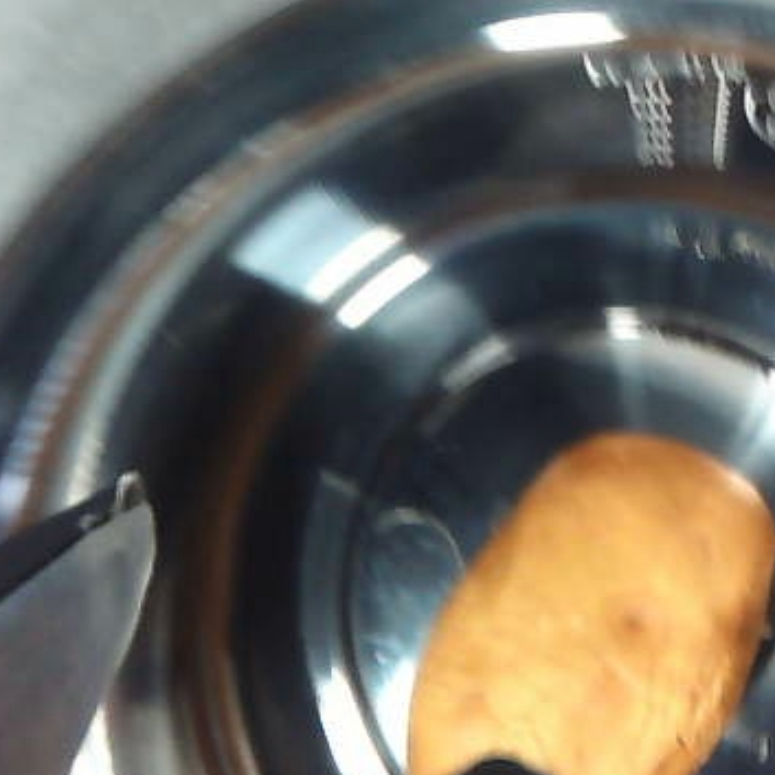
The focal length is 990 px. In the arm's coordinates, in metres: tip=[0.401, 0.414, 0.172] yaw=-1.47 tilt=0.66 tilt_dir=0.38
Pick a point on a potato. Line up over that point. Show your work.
Potato: pixel (609, 613)
Spot straight below the gripper: (534, 523)
Gap right in the image ≈ 0.014 m
Gap up in the image ≈ -0.014 m
Image right, in the arm's axes = (cos(yaw), sin(yaw)) = (cos(-1.47), sin(-1.47)) = (0.101, -0.995)
Image up, in the arm's axes = (-sin(yaw), cos(yaw)) = (0.995, 0.101)
Move = gap right × image right + gap up × image up = 0.014 × (0.101, -0.995) + (-0.014) × (0.995, 0.101) = (-0.013, -0.015) m
New position = tip + move = (0.401, 0.414) + (-0.013, -0.015) = (0.388, 0.399) m
Distance to move = √((-0.013)² + (-0.015)²) = 0.01985 m
Lined up before moving (within 0.02 m)? 0.01985 < 0.02, so yes
